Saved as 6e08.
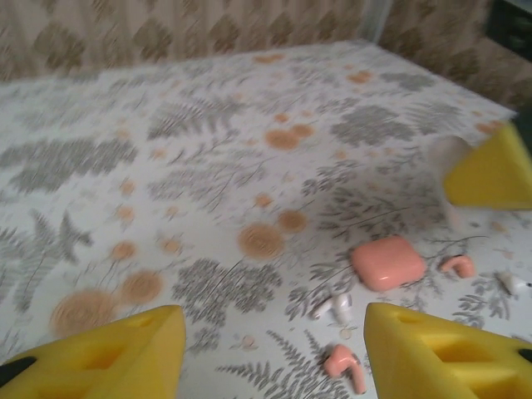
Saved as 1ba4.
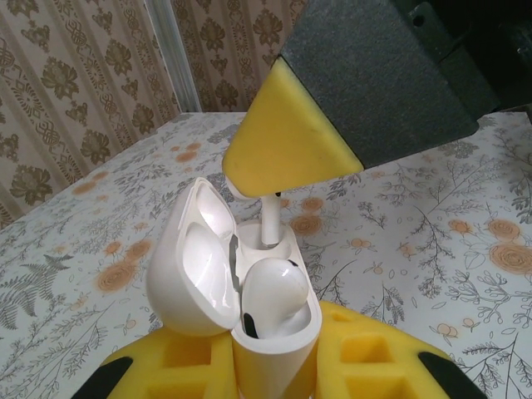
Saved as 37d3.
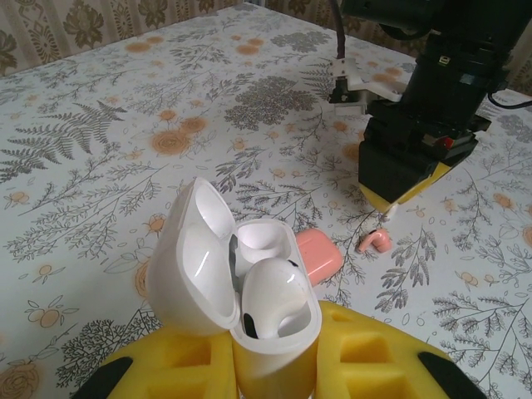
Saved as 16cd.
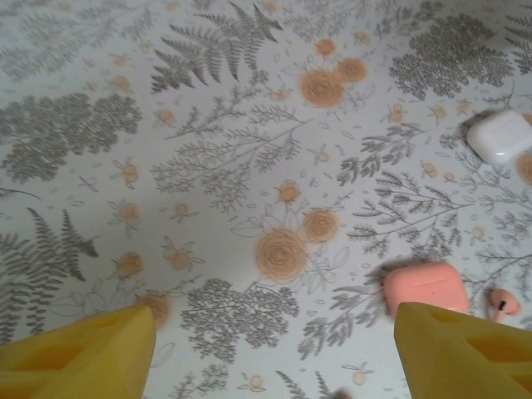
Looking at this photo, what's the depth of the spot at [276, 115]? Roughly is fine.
307 millimetres
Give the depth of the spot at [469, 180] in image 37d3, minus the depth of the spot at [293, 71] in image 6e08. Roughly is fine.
-225 millimetres
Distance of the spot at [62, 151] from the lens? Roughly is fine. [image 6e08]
346 millimetres
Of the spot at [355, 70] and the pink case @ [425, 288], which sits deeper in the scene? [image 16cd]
the spot at [355, 70]
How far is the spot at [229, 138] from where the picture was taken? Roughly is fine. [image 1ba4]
630 millimetres
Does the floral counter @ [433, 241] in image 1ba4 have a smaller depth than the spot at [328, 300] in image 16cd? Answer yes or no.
no
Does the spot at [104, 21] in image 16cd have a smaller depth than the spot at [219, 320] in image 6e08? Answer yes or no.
no
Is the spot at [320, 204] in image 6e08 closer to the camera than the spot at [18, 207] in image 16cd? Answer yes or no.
no
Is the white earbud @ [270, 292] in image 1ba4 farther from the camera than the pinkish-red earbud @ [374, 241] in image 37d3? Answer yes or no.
no
